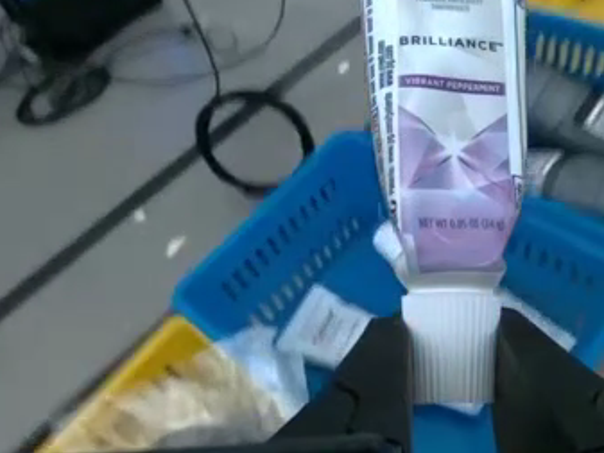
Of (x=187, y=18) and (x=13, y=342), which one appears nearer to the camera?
(x=13, y=342)

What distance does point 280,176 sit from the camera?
59.98 inches

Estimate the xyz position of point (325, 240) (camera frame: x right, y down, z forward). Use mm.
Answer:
(12, 7, 281)

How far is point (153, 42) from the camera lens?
6.983ft

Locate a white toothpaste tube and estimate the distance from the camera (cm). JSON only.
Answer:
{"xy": [443, 99], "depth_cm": 9.4}

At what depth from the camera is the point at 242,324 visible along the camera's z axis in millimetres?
265

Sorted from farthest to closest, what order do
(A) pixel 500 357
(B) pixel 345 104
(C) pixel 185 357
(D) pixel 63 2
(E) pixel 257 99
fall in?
(D) pixel 63 2, (B) pixel 345 104, (E) pixel 257 99, (C) pixel 185 357, (A) pixel 500 357

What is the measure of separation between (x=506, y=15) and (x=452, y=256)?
1.64 inches

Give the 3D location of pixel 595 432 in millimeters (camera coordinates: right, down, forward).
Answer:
(32, 22, 58)

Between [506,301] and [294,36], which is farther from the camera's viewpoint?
[294,36]

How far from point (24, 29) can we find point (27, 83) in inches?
7.10

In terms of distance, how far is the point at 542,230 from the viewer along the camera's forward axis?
21.4cm

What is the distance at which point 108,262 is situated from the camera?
155.7cm

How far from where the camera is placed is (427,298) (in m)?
0.094

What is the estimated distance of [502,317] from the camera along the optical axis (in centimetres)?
9.6

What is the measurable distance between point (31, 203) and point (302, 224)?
170.4 centimetres

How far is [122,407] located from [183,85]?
1.798 meters

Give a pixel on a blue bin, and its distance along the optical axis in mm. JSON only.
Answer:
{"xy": [327, 251], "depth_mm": 284}

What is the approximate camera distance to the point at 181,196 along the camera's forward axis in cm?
161.8
